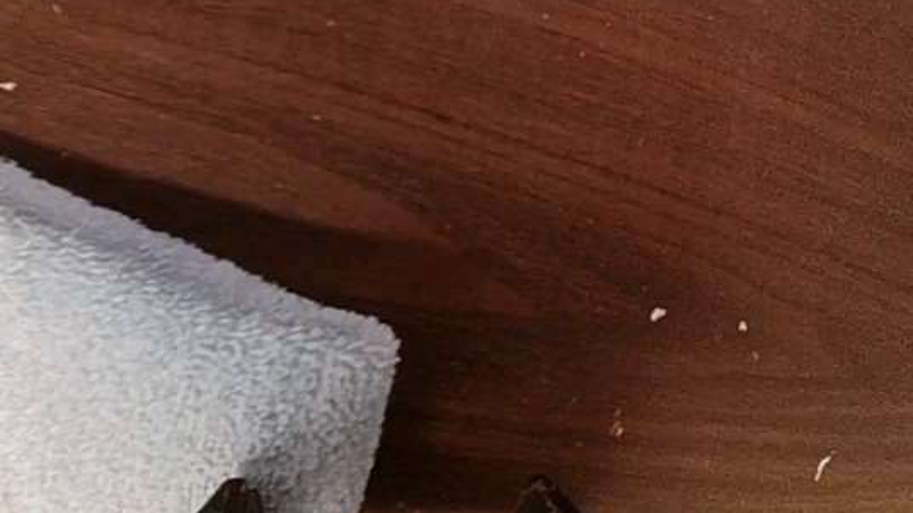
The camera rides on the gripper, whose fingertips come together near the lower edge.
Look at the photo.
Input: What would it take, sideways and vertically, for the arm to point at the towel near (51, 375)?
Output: Shift 0.075 m left and 0.005 m up.
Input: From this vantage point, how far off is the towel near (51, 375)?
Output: I'd say 0.113 m.
